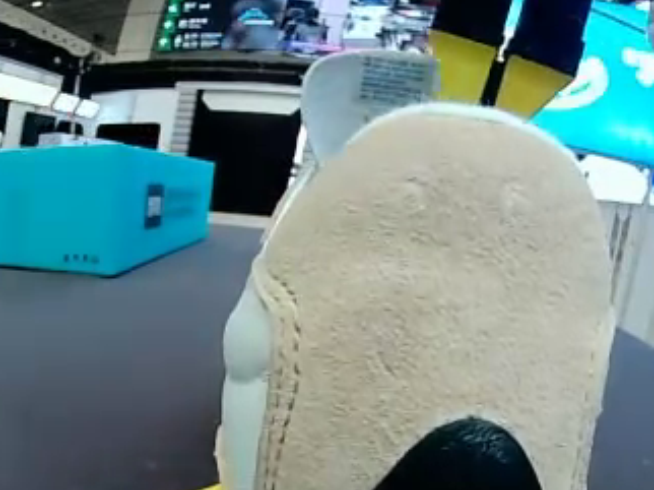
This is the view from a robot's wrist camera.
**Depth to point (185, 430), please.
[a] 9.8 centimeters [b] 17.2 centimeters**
[b] 17.2 centimeters

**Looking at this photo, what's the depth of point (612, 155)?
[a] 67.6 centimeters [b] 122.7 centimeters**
[b] 122.7 centimeters

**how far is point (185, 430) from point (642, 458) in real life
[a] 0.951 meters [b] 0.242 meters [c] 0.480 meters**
[b] 0.242 meters

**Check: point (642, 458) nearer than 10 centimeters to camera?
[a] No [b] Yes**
[a] No

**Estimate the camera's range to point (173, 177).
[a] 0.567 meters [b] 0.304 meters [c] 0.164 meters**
[a] 0.567 meters

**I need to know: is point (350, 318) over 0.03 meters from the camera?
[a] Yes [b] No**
[a] Yes

